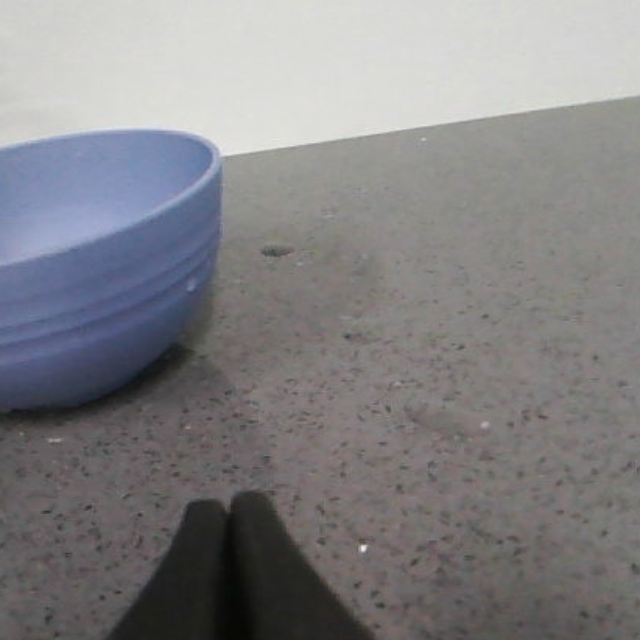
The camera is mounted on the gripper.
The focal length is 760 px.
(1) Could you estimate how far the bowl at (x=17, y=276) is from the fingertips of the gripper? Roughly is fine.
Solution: 0.12 meters
